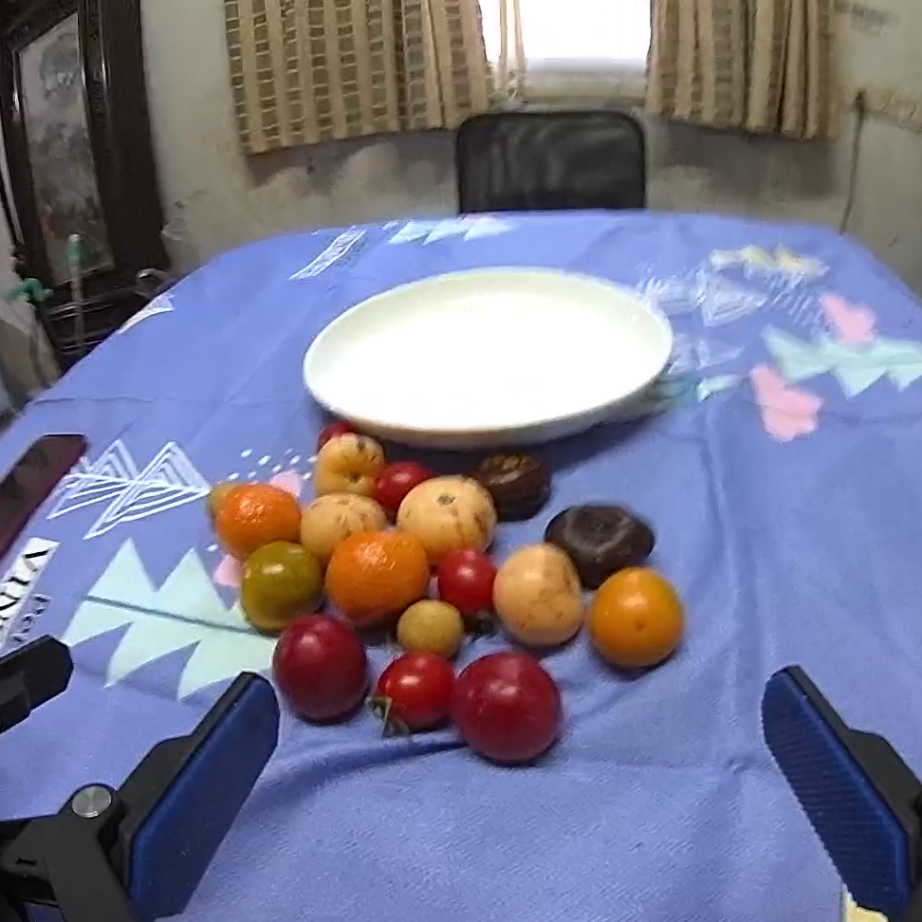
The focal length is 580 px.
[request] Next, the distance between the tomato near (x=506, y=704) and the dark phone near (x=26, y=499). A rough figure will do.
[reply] About 42 cm apart.
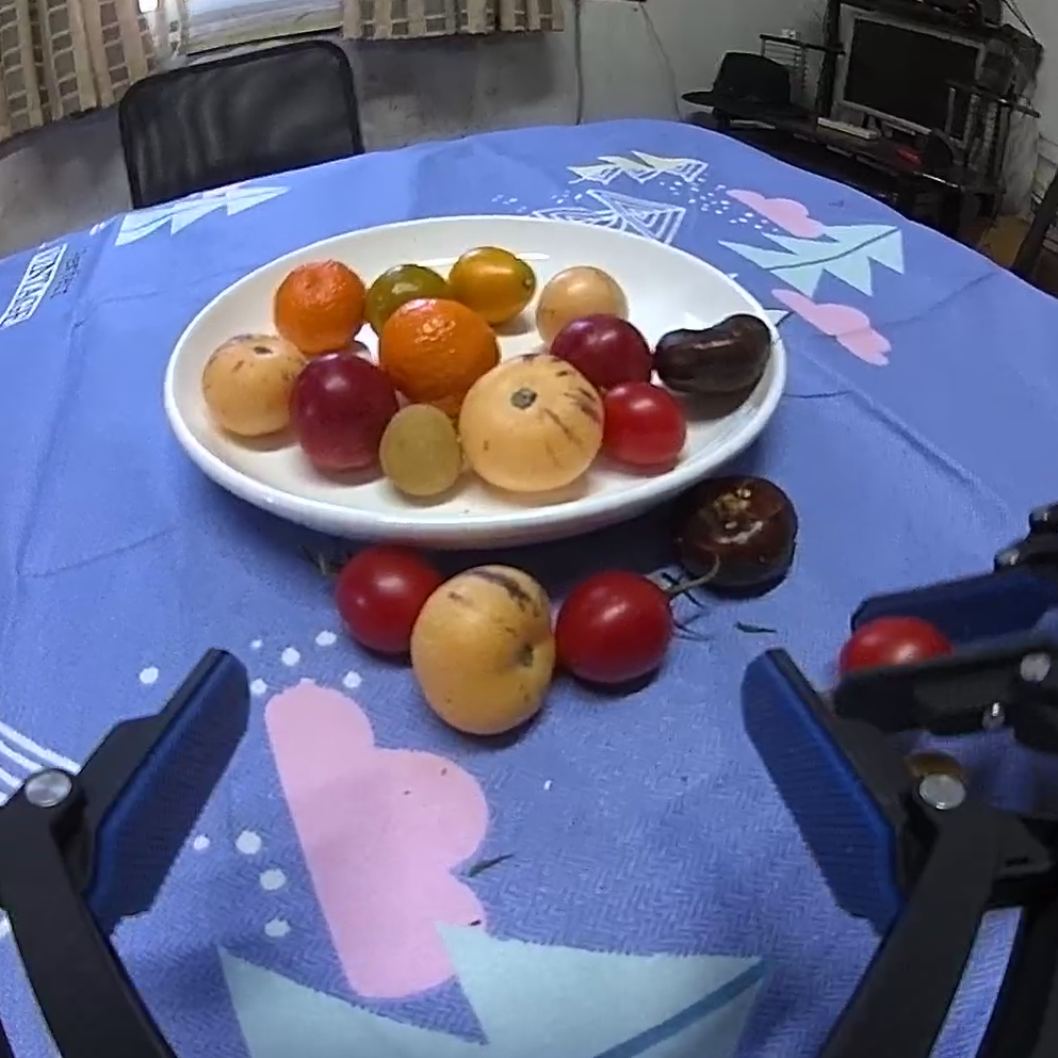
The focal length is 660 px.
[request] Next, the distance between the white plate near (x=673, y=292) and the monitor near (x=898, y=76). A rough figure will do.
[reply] About 164 cm apart.
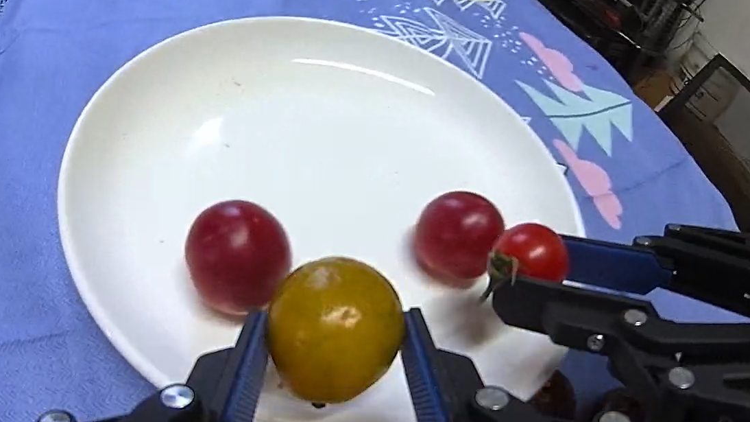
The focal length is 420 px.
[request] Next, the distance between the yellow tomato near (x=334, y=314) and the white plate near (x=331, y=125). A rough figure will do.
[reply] About 16 cm apart.
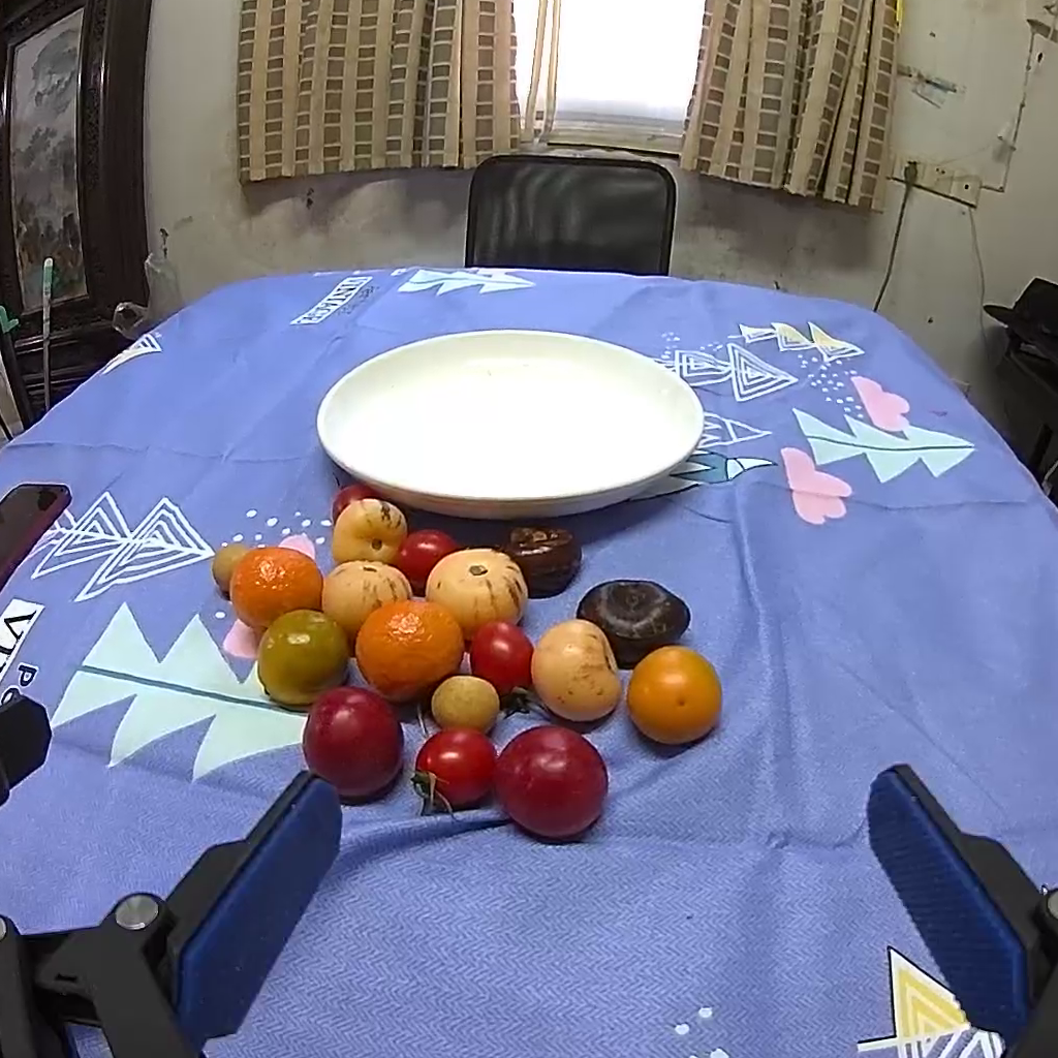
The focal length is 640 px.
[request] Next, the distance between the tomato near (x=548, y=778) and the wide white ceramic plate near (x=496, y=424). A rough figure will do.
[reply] About 29 cm apart.
